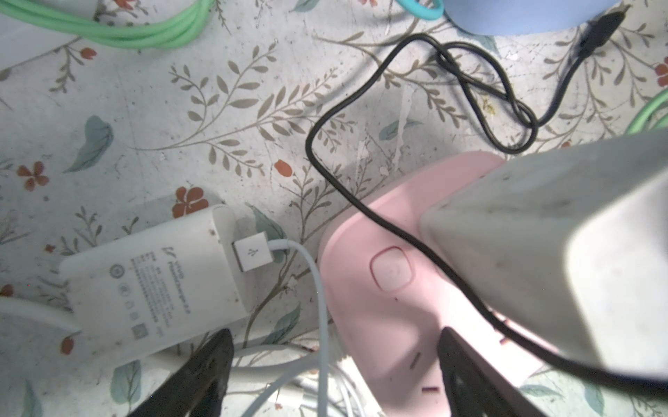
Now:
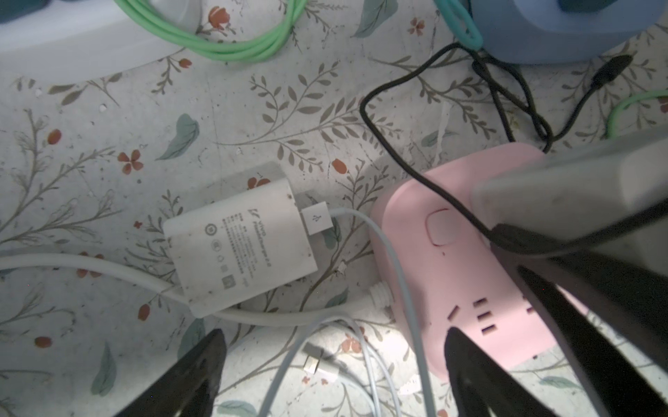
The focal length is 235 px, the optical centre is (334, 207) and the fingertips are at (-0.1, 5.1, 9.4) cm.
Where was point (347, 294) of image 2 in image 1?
[299, 312]
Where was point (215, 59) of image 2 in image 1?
[122, 47]
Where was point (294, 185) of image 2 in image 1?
[230, 194]
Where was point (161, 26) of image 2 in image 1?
[39, 12]
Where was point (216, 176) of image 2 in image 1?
[139, 188]
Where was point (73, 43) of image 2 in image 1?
out of view
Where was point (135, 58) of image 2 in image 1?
[23, 51]
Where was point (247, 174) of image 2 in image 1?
[174, 183]
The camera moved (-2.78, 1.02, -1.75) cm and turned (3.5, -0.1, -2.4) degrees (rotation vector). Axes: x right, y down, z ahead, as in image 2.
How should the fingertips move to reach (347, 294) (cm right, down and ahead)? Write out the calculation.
In image 1: (299, 312)
Lens distortion: small
Without the rotation = (299, 312) rotated by (-3.5, 0.1, 2.4) degrees = (294, 328)
Disparity in x = 294 - 347 = -53 px
Pixels from centre = 294 - 334 = -40 px
Depth = (focal length * move right - pixels from centre * move ahead) / disparity = (235 * (-2.78) - (-40) * (-1.75)) / (-53) = (-653.3 - 70) / (-53) = -723.3 / (-53) = 13.6 cm
Right of the camera ~ 0.8 cm
Down from the camera ~ 4.7 cm
From the fingertips = (right, down, depth) - fingertips = (0.8, 4.7, 13.6) - (-0.1, 5.1, 9.4) = (0.9, -0.4, 4.2) cm
Would the fingertips close on that exact spot? no
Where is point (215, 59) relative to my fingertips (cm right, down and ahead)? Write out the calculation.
In image 1: (122, 47)
Lens distortion: small
Without the rotation = (122, 47) rotated by (-3.5, 0.1, 2.4) degrees = (137, 59)
Disparity in x = 137 - 215 = -78 px
Pixels from centre = 137 - 334 = -197 px
Depth = (focal length * move right - pixels from centre * move ahead) / disparity = (235 * (-2.78) - (-197) * (-1.75)) / (-78) = (-653.3 - 344.75) / (-78) = -998.05 / (-78) = 12.8 cm
Right of the camera ~ -6.5 cm
Down from the camera ~ -7.6 cm
From the fingertips = (right, down, depth) - fingertips = (-6.5, -7.6, 12.8) - (-0.1, 5.1, 9.4) = (-6.4, -12.7, 3.4) cm
Would the fingertips close on that exact spot? no
